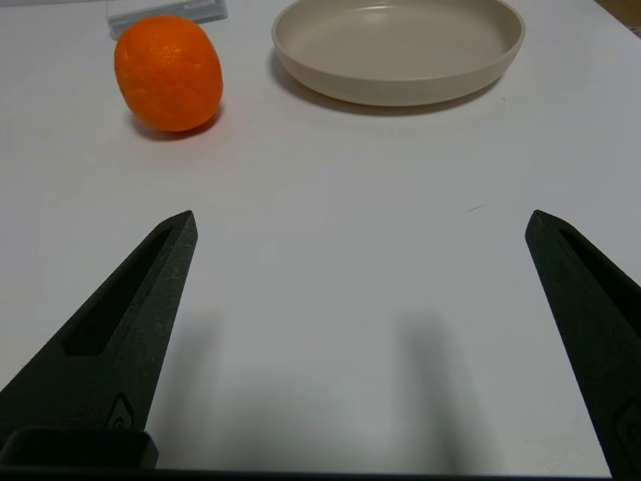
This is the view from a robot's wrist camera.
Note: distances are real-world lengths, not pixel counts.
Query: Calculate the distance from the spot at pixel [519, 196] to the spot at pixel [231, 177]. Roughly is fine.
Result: The direct distance between the spot at pixel [519, 196] and the spot at pixel [231, 177] works out to 186 mm.
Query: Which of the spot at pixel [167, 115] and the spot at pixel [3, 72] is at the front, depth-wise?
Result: For the spot at pixel [167, 115] versus the spot at pixel [3, 72], closer to the camera is the spot at pixel [167, 115].
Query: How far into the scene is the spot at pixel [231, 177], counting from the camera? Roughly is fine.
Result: From the viewpoint of this photo, the spot at pixel [231, 177] is 297 mm away.
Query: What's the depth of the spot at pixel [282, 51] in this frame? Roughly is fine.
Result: The scene depth at the spot at pixel [282, 51] is 351 mm.
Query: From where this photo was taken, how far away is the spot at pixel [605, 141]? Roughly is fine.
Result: The range from the camera to the spot at pixel [605, 141] is 303 mm.
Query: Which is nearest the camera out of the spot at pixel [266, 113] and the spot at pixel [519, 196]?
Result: The spot at pixel [266, 113] and the spot at pixel [519, 196] differ in depth, and the closer of them is the spot at pixel [519, 196].
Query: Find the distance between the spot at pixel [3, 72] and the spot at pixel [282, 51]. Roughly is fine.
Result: The spot at pixel [282, 51] lies at a distance from the spot at pixel [3, 72] of about 315 mm.
